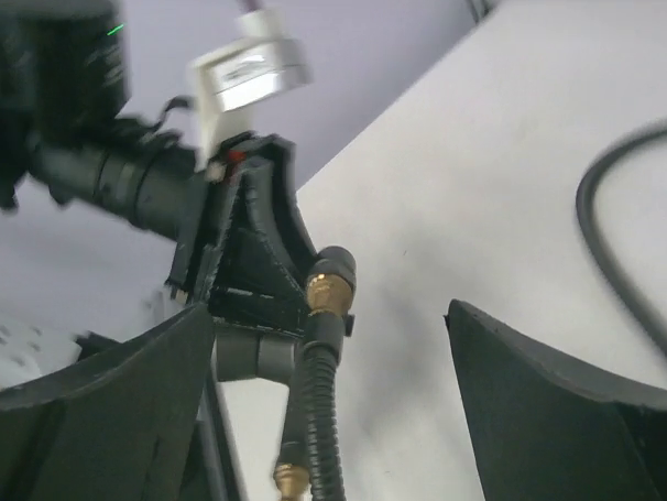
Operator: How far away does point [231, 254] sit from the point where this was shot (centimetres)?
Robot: 24.6 cm or so.
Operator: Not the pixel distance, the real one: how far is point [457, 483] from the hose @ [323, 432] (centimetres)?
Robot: Estimated: 17.7 cm.
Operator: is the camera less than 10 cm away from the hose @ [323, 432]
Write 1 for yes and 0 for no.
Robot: 0
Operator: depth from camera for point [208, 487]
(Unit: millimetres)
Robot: Roughly 419 mm from the viewpoint.
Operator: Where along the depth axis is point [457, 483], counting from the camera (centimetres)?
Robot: Looks like 29.4 cm.
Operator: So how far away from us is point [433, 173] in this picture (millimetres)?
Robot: The depth is 530 mm.
